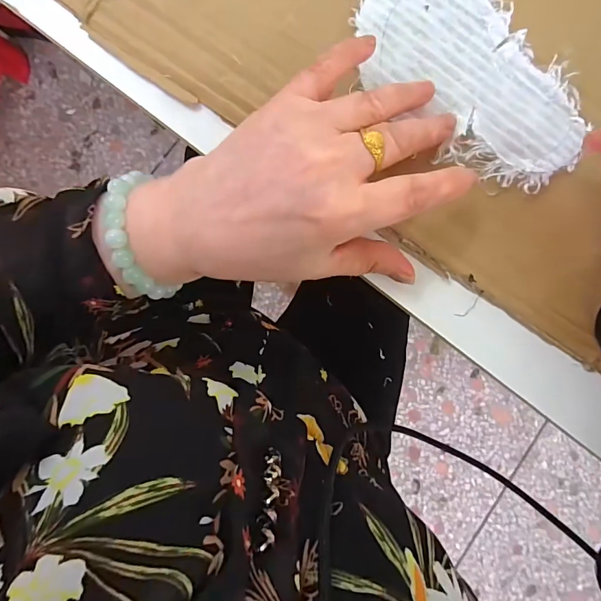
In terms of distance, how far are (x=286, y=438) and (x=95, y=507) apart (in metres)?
0.11

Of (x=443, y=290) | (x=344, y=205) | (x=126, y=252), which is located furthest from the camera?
(x=443, y=290)

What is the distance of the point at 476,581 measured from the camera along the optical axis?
106.6 centimetres

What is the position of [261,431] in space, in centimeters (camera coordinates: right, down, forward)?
(-2.0, 6.8, 23.0)

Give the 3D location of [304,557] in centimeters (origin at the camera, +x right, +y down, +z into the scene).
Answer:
(0.3, 11.4, 19.8)

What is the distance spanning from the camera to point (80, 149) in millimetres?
1017

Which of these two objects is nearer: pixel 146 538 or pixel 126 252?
pixel 146 538

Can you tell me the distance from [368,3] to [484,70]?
75 millimetres

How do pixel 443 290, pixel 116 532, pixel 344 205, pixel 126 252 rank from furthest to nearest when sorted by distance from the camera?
pixel 443 290
pixel 126 252
pixel 344 205
pixel 116 532

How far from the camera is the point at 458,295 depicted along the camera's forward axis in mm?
230

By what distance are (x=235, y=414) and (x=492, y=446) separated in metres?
1.02

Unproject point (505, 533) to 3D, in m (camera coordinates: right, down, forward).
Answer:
(0.514, 0.570, 1.057)

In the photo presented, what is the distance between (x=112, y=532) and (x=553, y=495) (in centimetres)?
122.8

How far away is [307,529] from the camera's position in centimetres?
20.7

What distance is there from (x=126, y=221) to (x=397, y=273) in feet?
0.45

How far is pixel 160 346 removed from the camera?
28.4cm

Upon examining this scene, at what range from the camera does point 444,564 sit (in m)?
0.21

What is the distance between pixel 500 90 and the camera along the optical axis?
0.698ft

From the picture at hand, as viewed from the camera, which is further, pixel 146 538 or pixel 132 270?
pixel 132 270

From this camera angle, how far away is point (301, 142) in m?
0.17

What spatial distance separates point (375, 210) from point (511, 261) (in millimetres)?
103

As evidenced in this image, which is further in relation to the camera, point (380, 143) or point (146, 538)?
point (380, 143)

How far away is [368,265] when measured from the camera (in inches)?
8.23
